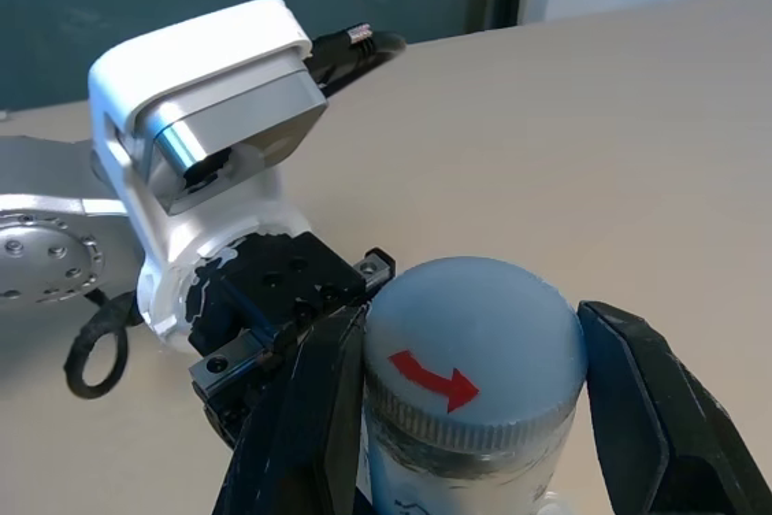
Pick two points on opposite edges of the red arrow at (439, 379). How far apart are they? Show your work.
True span: about 1.7 cm
Edges: (405, 351), (467, 402)
Apparent span = sqrt((467 - 405)^2 + (402 - 351)^2) = 80 px
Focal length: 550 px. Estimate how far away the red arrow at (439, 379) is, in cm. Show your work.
Depth = focal length * true span / apparent span = 550 * 1.7 / 80 = 11.7 cm
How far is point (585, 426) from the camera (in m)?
0.335
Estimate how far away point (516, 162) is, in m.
0.554
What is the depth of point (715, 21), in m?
0.880
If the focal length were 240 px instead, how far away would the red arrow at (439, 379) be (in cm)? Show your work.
Depth = focal length * true span / apparent span = 240 * 1.7 / 80 = 5.1 cm
